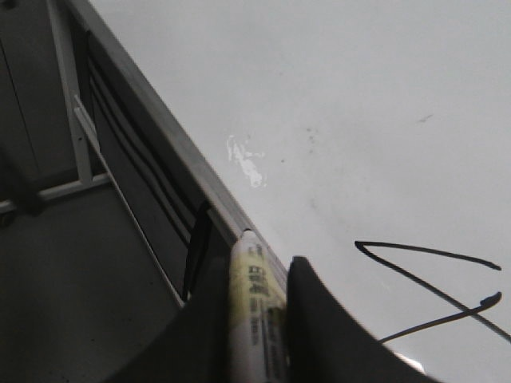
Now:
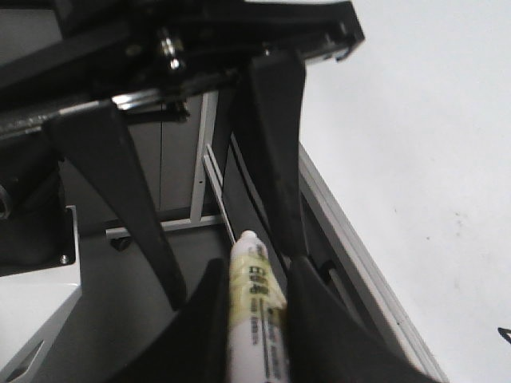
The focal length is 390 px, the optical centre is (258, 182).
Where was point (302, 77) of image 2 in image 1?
moved
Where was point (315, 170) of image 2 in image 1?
[163, 103]
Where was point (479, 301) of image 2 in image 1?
[335, 218]
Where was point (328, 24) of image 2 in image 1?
moved
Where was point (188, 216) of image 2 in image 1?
[77, 177]
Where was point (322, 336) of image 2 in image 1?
on the gripper
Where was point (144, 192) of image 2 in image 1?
moved
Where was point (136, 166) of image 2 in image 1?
moved
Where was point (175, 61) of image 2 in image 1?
out of view
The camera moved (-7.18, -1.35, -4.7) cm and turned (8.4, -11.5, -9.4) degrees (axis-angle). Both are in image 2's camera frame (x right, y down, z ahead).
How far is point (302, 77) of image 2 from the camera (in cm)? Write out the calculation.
Match in image 1: it moved, so can't triangulate
Depth ~ 13.5 cm
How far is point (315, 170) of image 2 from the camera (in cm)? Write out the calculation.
Match in image 1: (163, 103)
Lens distortion: small
Corrected for the turn = (163, 103) rotated by (-8.4, 11.5, 9.4) degrees = (253, 155)
Parallax in x = 253 - 315 = -62 px
Pixels from centre = 253 - 258 = -5 px
Depth = (focal length * move right - pixels from centre * move ahead) / parallax = (390 * (-7.18) - (-5) * (-4.7)) / (-62) = (-2800.2 - 23.5) / (-62) = -2823.7 / (-62) = 45.5 cm
